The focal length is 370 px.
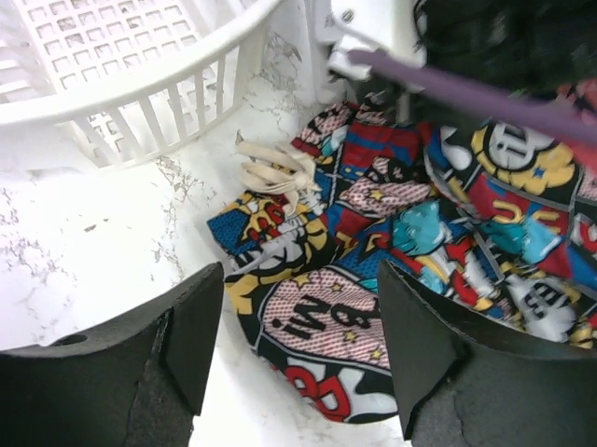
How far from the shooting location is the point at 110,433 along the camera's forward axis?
0.225 ft

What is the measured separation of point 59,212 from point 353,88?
320 millimetres

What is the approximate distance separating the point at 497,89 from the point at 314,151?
198 mm

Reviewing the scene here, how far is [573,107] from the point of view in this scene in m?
0.448

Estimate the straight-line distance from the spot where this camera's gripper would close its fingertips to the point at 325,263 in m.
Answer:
0.197

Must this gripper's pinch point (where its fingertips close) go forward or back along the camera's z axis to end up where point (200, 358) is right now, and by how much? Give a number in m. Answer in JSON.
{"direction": "back", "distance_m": 0.032}

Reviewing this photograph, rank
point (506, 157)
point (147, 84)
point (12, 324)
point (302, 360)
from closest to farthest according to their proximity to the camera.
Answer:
point (147, 84), point (302, 360), point (12, 324), point (506, 157)

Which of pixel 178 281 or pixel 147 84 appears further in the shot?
pixel 178 281

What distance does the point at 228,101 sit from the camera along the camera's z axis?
35.2 centimetres

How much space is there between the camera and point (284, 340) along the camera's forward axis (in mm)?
288

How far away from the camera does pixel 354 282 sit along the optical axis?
0.994ft

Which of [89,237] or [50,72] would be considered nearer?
[89,237]

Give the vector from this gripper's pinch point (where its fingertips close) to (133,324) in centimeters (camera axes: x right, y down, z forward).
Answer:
(-3.8, 0.5, -6.4)

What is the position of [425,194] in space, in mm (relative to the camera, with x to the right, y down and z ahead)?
(123, -31, 369)

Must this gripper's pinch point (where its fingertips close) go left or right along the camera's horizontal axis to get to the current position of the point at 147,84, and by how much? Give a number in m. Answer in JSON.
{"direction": "left", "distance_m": 0.097}

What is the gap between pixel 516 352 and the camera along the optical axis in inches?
2.38

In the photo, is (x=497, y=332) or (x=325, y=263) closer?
(x=497, y=332)

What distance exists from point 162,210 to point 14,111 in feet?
0.543

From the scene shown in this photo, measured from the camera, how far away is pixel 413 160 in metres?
0.380

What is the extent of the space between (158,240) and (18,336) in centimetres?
14.2

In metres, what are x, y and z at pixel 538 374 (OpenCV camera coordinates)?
(0.031, 0.020, 0.048)

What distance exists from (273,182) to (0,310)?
27.0cm

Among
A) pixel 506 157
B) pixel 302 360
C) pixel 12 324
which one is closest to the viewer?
pixel 302 360

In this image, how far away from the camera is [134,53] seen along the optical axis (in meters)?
0.396

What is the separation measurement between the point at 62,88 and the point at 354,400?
414mm

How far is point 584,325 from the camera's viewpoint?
329mm

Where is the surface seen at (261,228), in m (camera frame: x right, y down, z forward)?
(-0.039, 0.003, 0.340)
